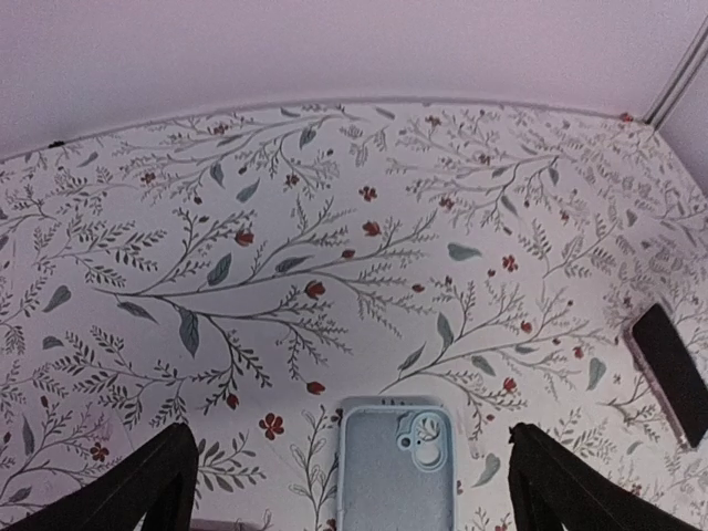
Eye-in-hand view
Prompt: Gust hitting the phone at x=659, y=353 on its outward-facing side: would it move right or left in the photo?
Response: left

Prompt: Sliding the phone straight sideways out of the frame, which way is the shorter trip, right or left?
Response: right

